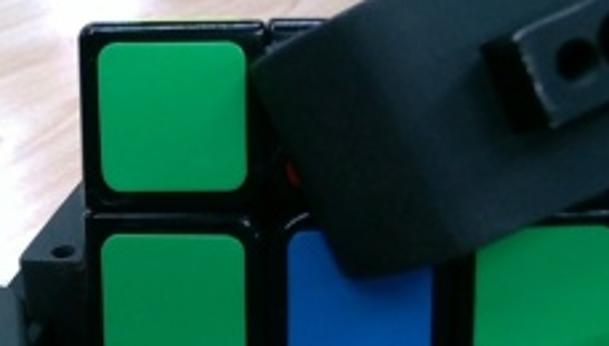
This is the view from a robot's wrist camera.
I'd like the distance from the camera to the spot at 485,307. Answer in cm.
6.8 cm
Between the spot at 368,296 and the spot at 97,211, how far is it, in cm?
3.3 cm
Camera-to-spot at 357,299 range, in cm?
6.7 cm
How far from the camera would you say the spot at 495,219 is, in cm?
5.1 cm
